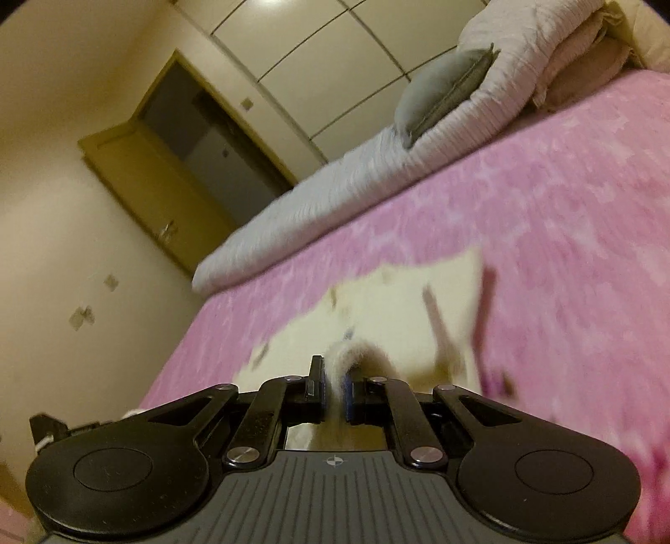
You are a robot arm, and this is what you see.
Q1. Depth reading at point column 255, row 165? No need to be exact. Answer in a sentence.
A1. From the lens, point column 255, row 165 is about 318 centimetres away.

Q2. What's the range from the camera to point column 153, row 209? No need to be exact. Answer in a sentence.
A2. The image puts point column 153, row 209 at a depth of 208 centimetres.

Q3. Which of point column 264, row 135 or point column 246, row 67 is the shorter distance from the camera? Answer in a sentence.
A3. Looking at point column 264, row 135 and point column 246, row 67, the camera sits closer to point column 246, row 67.

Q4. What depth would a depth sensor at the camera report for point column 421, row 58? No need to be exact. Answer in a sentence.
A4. Relative to the camera, point column 421, row 58 sits at a depth of 168 centimetres.

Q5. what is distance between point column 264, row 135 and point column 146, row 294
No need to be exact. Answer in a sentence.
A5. The straight-line distance between point column 264, row 135 and point column 146, row 294 is 153 centimetres.

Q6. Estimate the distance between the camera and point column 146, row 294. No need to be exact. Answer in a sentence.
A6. Looking through the camera, point column 146, row 294 is about 194 centimetres away.

